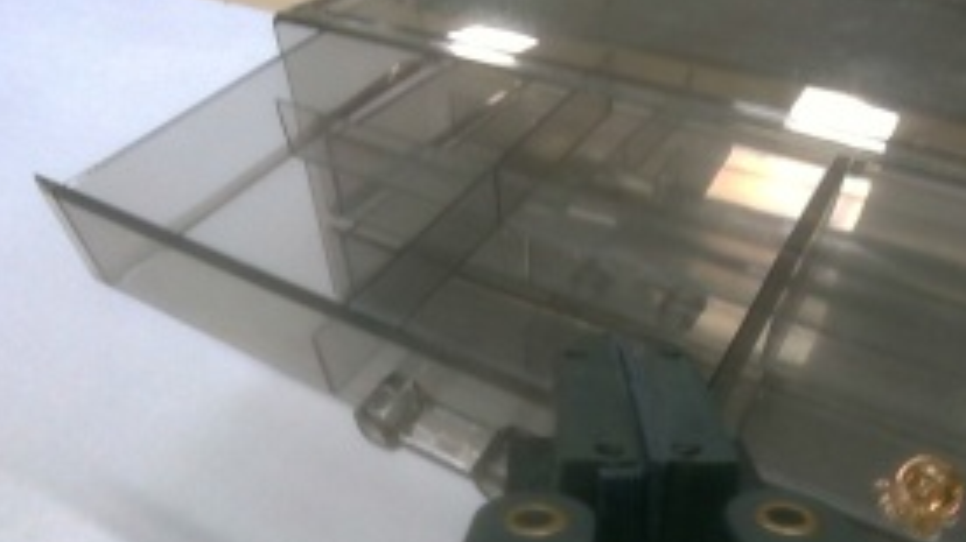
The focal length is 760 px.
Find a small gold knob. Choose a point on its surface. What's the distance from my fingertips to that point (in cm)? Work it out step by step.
Where the fingertips would meet: at (605, 387), depth ≈ 11.2 cm
Small gold knob: at (918, 498), depth ≈ 13.2 cm
Forward = object depth - fingertip depth = 13.2 - 11.2 = 2.0 cm
Right of the fingertips ≈ 5.6 cm
Down from the fingertips ≈ 2.1 cm
Total distance = √(forward² + right² + down²) = √(2.0² + 5.6² + 2.1²) = 6.3 cm
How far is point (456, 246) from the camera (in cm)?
23.5
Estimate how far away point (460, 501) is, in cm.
22.1
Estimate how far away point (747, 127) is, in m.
0.172
